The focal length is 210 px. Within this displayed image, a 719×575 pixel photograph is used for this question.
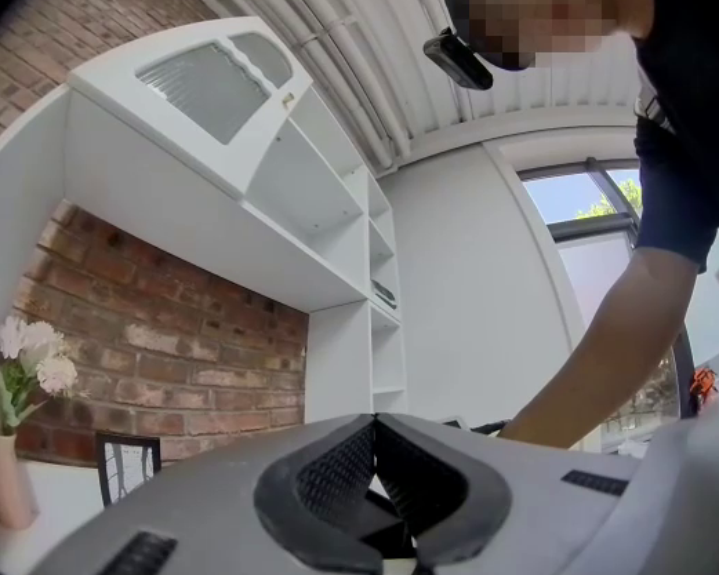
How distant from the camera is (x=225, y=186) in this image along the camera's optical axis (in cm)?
25.8

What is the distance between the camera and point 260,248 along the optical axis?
0.39 meters

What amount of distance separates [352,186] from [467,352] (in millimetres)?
967

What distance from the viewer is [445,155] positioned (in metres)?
1.60

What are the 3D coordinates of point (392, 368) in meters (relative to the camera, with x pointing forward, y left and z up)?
(0.767, -0.128, -0.319)

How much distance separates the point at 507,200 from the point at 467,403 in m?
1.29

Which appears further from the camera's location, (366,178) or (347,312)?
(366,178)

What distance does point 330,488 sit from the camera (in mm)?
60

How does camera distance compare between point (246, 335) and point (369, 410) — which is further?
point (246, 335)

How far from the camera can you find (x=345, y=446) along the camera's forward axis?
0.237ft

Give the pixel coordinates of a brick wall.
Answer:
(164, 368)

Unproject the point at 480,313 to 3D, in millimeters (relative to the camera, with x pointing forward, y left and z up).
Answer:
(991, -642, -132)

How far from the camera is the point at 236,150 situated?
0.891ft

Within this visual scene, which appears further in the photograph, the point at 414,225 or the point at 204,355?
the point at 414,225

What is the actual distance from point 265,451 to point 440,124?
2.27 meters

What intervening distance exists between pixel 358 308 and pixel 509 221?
3.806 feet

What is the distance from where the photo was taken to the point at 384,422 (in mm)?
89

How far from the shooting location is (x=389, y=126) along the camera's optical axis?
1251 millimetres
